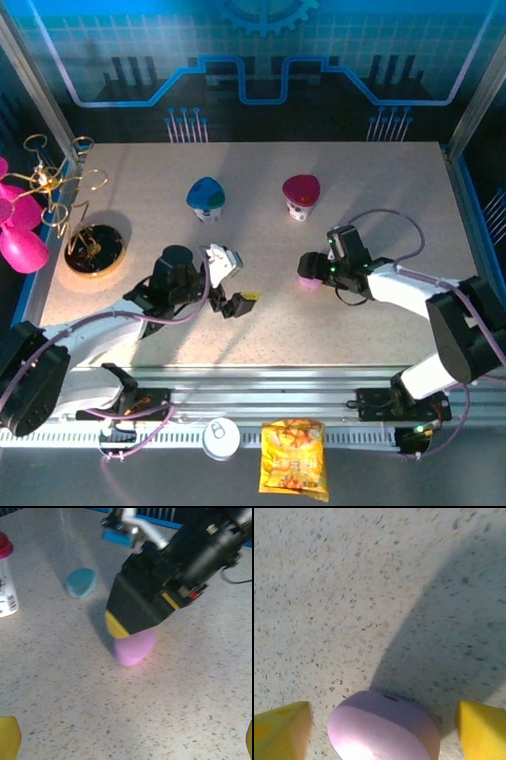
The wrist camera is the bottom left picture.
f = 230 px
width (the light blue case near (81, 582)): 5 cm.
